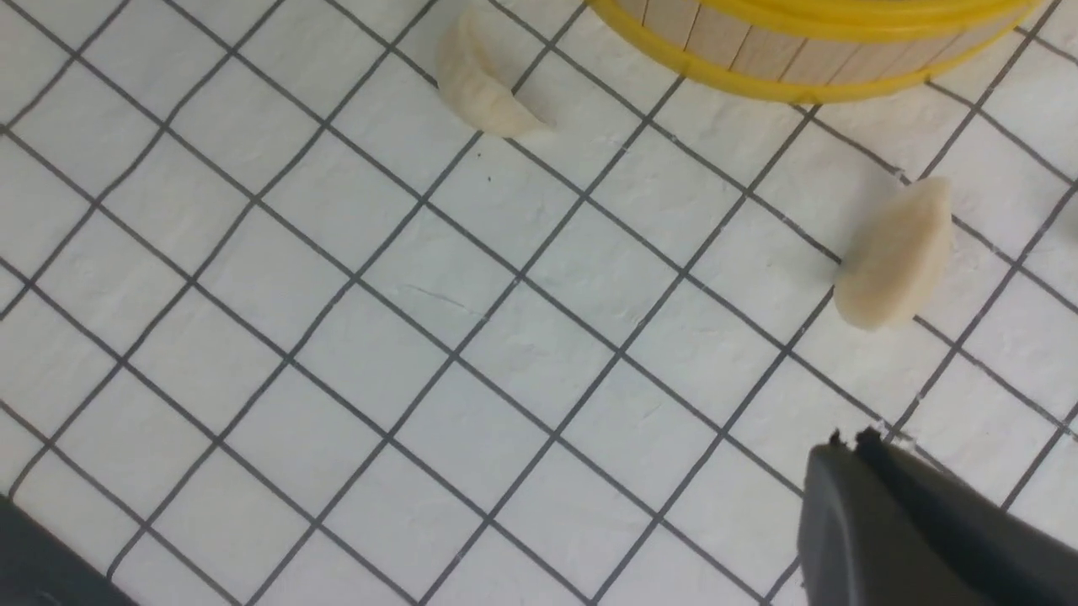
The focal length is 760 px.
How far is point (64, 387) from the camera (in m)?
0.287
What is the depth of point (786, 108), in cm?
29.8
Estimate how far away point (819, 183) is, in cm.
29.3
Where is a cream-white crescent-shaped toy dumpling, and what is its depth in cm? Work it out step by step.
Location: (477, 95)
Endpoints: (446, 32), (509, 138)
Size in the image = sqrt((509 - 446)^2 + (138 - 32)^2) = 123 px
Physical size ≈ 4.6 cm
Depth = focal length * physical size / size in the image = 760 * 4.6 / 123 = 28.4 cm
